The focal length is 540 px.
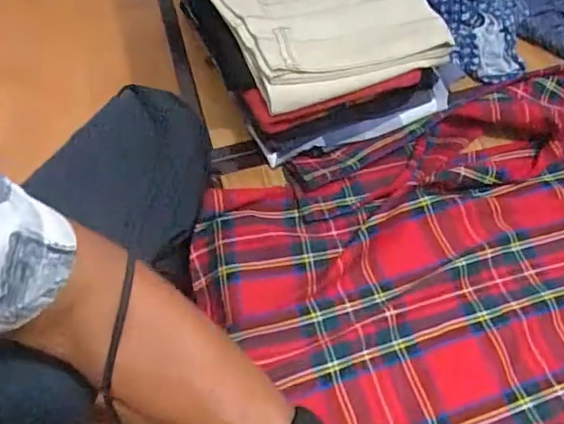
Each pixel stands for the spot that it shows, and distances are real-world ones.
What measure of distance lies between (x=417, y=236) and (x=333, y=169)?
0.113 m

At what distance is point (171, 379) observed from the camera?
35.8 cm

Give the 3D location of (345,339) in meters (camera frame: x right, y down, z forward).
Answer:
(0.057, 0.112, 0.483)

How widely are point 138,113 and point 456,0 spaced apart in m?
0.466

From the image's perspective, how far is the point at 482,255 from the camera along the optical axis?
52.8 centimetres

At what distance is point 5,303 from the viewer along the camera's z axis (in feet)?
1.004

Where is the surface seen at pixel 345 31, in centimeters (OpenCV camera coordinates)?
(7.0, -20.0, 57.8)

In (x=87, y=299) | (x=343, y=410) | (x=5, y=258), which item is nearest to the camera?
(x=5, y=258)

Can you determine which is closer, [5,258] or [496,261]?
[5,258]

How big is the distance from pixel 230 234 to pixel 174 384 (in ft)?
0.693

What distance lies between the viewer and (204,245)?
553mm

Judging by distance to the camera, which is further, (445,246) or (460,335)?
(445,246)

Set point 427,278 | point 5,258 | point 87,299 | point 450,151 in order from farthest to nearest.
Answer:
point 450,151 → point 427,278 → point 87,299 → point 5,258

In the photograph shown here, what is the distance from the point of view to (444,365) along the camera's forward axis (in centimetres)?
48.2

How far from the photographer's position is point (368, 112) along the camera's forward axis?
57.4 cm

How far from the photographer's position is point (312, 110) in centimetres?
54.8

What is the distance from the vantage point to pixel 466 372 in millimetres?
480

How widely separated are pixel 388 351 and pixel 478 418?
91mm

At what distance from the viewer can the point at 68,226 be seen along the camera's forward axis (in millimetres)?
344

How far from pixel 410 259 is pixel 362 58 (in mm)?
220

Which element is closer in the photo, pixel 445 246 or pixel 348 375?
pixel 348 375

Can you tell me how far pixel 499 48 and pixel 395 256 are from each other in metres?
0.330

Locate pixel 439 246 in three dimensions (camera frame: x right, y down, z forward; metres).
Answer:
(0.167, 0.036, 0.562)
